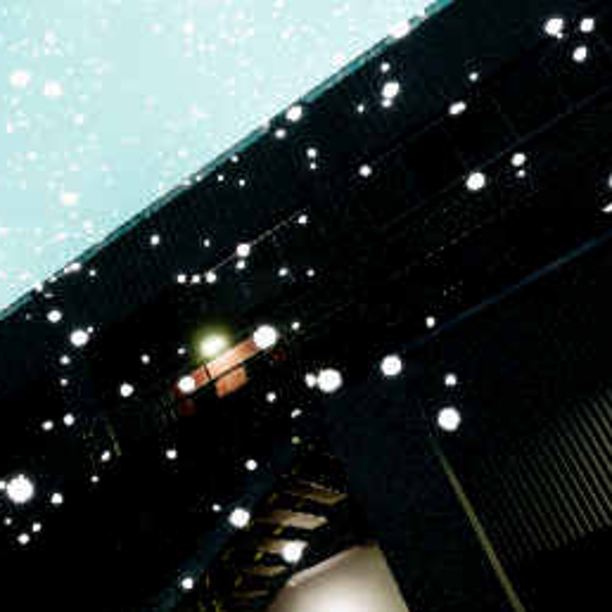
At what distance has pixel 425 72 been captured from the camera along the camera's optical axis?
1894 centimetres

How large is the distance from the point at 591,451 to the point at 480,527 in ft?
4.17

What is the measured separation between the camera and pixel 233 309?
18.9 meters

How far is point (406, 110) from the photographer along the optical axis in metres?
18.8

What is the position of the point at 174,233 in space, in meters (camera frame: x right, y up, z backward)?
(-3.49, 1.71, -20.18)

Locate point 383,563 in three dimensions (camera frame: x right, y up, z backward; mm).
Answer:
(1600, -5461, -15420)

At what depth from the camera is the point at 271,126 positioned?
19.9 metres

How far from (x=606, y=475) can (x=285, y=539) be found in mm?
4576

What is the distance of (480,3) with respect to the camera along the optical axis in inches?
748

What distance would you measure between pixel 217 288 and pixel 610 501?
13.4m

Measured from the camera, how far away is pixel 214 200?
20033mm

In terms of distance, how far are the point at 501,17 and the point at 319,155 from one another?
15.9 ft

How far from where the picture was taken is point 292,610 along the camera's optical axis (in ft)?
51.7

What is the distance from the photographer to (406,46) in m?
19.4

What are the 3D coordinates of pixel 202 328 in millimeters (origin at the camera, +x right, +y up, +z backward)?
(-2647, -674, -19096)

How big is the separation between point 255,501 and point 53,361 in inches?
517

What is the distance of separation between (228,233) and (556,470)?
13.3 meters

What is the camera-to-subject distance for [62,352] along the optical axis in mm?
20069
